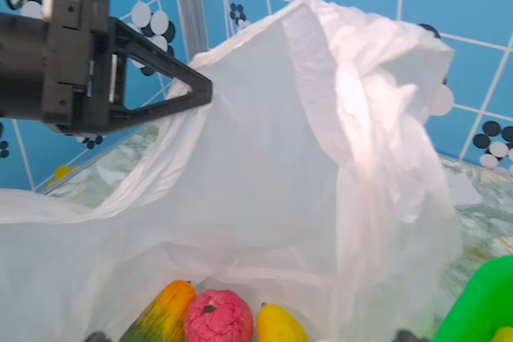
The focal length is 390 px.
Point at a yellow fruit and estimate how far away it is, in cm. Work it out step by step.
Position in the image: (282, 336)
Endpoints: (257, 331), (303, 329)
Size in the image = √((303 - 257)² + (331 - 329)²) = 46 px
Actual size ≈ 4.6 cm
Distance from the camera = focal length · actual size / size in the image = 390 · 4.6 / 46 = 39.0 cm
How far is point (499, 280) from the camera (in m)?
0.351
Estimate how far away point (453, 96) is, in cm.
61.0
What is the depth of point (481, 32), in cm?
54.8
